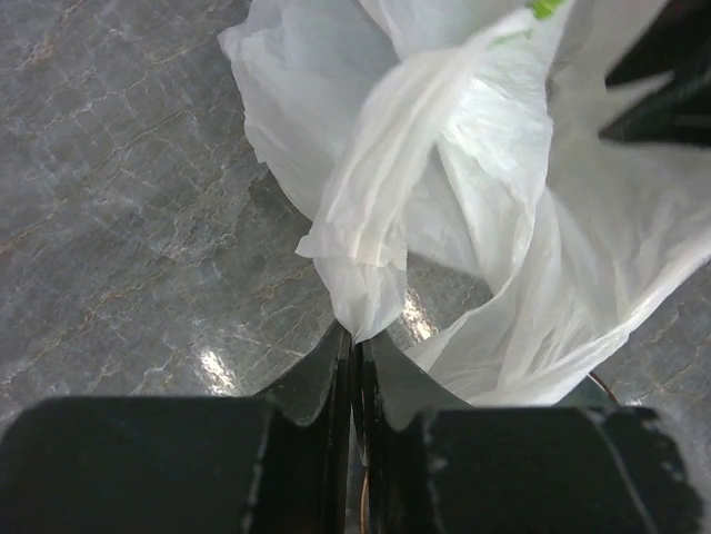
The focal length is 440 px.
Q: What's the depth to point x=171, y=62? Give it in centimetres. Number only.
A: 28.0
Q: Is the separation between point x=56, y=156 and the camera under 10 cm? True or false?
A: false
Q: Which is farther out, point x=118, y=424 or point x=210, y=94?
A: point x=210, y=94
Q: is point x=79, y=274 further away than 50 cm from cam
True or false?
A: false
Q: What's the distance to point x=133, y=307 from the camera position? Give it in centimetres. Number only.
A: 27.6
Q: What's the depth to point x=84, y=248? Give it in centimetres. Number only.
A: 27.0
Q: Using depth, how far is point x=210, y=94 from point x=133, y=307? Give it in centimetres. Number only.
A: 14.7
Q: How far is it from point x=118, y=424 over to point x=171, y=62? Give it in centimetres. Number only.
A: 30.5
